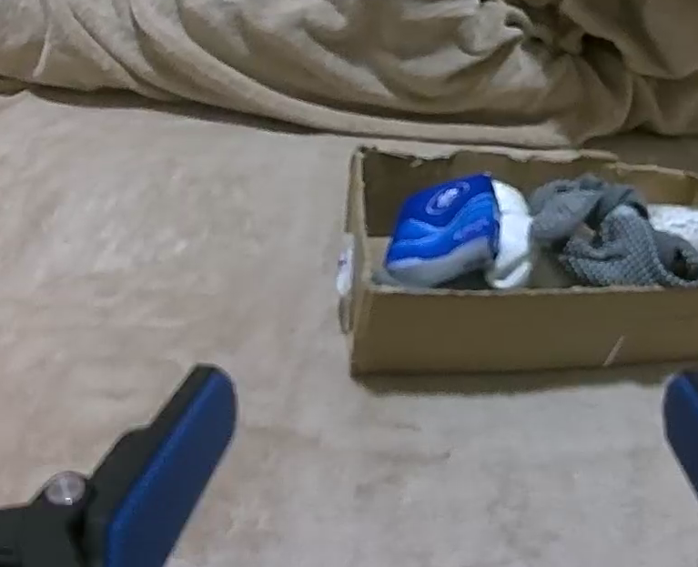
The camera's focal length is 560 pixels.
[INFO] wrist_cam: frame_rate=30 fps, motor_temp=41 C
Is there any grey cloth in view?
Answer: Yes, there is some grey textured cloth in view.
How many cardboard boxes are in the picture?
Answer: One cardboard box.
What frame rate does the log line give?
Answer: The log line gives a frame rate of 30 fps.
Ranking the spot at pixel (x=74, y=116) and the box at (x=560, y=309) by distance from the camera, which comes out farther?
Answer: The spot at pixel (x=74, y=116)
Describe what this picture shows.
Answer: An open cardboard box holding a blue and white package and grey cloth sits on a beige fabric surface, with bunched fabric behind it and blue-padded gripper fingers in the foreground.
